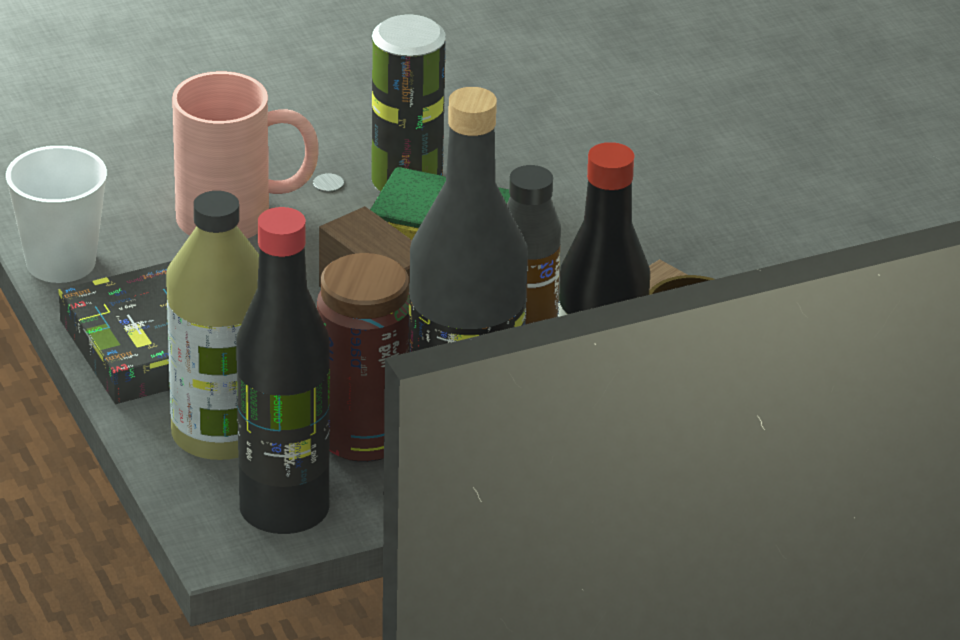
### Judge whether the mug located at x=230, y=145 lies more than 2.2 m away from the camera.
Yes

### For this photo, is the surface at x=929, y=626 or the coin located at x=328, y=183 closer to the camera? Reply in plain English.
In the depth comparison of the surface at x=929, y=626 and the coin located at x=328, y=183, the closer one is the surface at x=929, y=626.

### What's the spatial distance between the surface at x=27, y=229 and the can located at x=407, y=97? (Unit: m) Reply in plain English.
The can located at x=407, y=97 lies at a distance from the surface at x=27, y=229 of about 0.3 m.

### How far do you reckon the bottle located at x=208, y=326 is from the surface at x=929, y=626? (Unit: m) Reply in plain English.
The bottle located at x=208, y=326 and the surface at x=929, y=626 sit about 0.6 m from each other.

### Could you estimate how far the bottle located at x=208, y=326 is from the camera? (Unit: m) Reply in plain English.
The bottle located at x=208, y=326 has a depth from the camera of 2.6 m.

